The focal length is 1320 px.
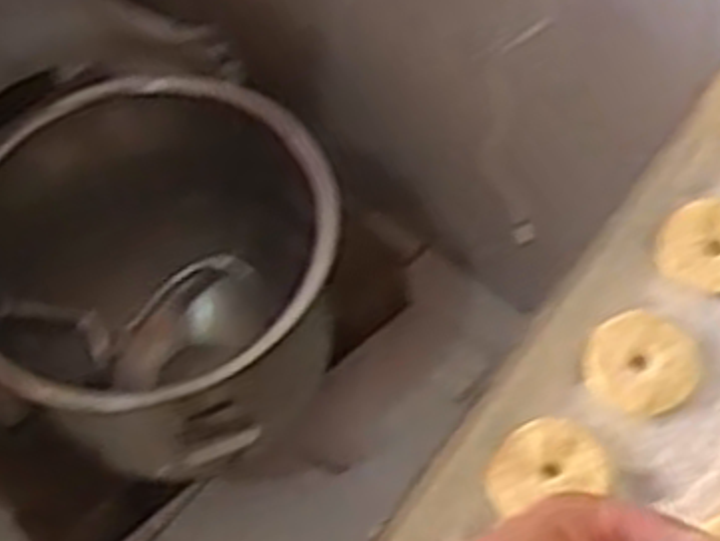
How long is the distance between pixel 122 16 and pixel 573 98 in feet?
1.641

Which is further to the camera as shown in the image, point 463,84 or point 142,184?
point 142,184

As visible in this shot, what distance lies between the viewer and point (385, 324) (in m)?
1.548

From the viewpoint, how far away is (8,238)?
1451mm

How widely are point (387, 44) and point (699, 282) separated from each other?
0.663 m

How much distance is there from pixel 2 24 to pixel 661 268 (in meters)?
0.850

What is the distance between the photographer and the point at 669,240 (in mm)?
735

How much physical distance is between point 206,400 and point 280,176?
0.303 metres

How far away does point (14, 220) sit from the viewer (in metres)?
1.439

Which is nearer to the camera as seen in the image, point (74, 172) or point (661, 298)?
point (661, 298)

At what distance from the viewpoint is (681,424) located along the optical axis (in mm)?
678

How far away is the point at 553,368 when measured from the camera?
2.310ft

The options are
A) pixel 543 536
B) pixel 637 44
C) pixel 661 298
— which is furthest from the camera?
pixel 637 44

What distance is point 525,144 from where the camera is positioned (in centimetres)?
112.4

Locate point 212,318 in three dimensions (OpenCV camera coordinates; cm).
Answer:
(-15.6, 5.1, 141.2)

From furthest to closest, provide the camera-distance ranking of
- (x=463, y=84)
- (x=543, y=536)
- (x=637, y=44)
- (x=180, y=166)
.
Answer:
1. (x=180, y=166)
2. (x=463, y=84)
3. (x=637, y=44)
4. (x=543, y=536)

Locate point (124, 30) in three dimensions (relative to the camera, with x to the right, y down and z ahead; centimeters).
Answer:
(-23.8, -24.3, 135.5)

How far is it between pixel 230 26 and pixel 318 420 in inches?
17.92

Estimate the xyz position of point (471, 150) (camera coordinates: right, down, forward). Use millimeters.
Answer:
(99, -106, 1160)

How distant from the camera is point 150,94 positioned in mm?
1288

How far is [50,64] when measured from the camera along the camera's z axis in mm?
1392

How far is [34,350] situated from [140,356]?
0.512 ft

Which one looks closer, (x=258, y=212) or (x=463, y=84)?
(x=463, y=84)
